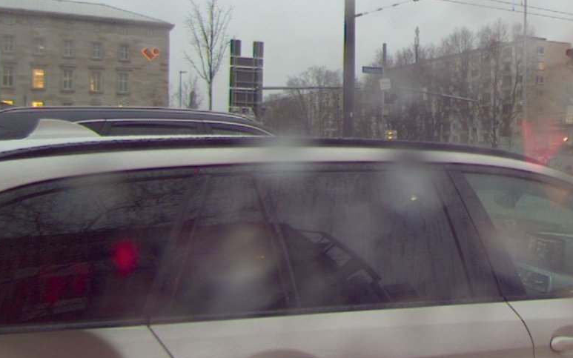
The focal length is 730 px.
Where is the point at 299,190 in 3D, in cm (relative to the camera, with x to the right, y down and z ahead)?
(4, 3, 223)

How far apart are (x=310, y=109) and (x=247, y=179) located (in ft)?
0.98

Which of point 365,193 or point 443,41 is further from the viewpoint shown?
point 443,41

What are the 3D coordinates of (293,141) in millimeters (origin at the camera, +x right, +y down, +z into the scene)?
(24, -109, 2260)

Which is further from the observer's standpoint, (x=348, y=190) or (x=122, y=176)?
(x=348, y=190)

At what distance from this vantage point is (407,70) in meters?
23.1

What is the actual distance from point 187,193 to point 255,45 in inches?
1652

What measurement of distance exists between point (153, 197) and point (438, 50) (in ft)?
71.4

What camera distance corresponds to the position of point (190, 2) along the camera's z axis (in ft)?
72.7

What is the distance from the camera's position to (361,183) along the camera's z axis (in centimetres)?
229

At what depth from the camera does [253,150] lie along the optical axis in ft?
7.13

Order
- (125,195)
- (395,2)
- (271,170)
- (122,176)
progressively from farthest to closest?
(395,2), (271,170), (125,195), (122,176)

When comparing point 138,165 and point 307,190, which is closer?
point 138,165

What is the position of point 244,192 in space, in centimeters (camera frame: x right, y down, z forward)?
(-12, 4, 221)

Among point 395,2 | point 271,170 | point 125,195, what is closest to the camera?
point 125,195

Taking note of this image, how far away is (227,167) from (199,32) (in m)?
20.3

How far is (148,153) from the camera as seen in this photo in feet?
6.74

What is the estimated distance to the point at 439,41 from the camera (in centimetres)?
2274

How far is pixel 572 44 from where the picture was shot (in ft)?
47.2

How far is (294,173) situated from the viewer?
220 cm

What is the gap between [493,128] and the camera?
53.2 meters

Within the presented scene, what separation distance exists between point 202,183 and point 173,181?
9 centimetres

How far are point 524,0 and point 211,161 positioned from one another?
45.2 feet
